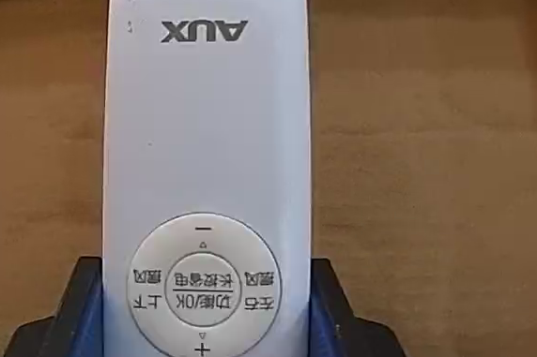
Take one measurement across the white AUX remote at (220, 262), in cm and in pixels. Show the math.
Real size ≈ 3.9 cm
Edges: (103, 262), (309, 262)
Size in the image = 309 - 103 = 206 px
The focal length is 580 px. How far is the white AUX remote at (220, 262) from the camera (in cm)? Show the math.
Distance = focal length × real size / size in the image = 580 × 3.9 / 206 = 11.0 cm
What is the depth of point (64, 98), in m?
0.166
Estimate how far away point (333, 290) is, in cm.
10.5
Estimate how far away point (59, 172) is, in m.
0.159
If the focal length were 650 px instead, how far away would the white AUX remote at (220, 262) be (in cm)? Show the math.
Distance = focal length × real size / size in the image = 650 × 3.9 / 206 = 12.3 cm
